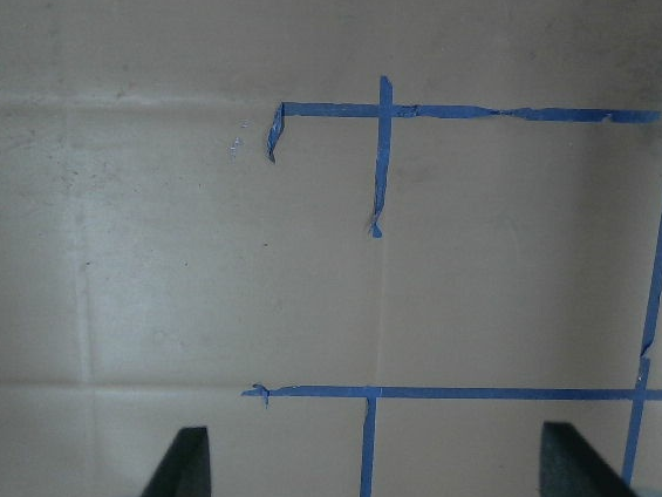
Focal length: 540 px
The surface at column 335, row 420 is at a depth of 0.490 m.
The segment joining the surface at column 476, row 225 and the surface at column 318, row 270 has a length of 0.137 m.
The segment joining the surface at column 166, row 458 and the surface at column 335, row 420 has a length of 0.380 m.
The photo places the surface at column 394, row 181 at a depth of 0.443 m.
